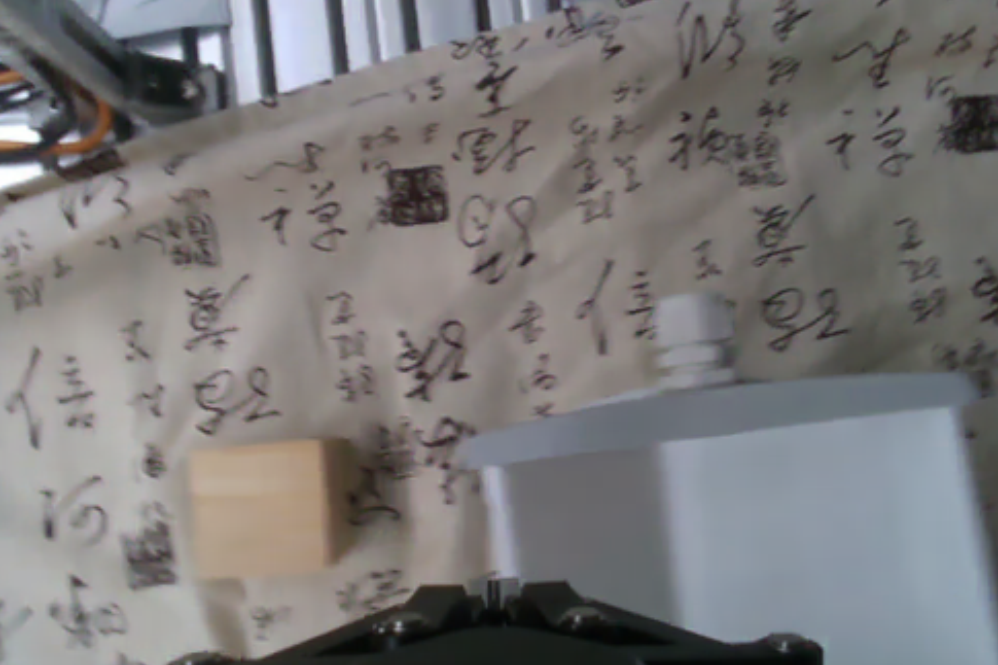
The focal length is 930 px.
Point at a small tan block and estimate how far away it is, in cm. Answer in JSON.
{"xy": [268, 488], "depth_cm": 42.5}
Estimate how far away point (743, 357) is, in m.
0.484
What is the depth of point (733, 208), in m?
0.491
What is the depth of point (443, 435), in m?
0.472
